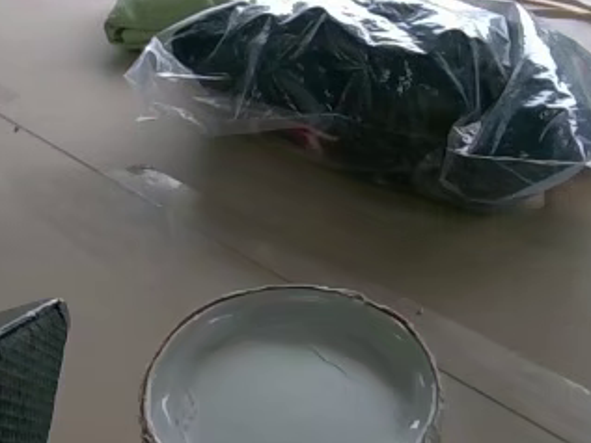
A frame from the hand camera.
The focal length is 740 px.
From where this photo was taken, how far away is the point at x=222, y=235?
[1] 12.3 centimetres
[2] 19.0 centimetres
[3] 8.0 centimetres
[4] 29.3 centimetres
4
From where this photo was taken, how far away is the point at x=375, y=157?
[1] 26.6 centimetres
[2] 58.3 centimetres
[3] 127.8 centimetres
1
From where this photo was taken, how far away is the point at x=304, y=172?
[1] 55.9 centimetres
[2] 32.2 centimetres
2
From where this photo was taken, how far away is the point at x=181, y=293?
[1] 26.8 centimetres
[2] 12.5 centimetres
1
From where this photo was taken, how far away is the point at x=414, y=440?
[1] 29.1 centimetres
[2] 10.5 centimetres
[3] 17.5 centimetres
2
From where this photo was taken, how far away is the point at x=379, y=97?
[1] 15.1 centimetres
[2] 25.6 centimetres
2
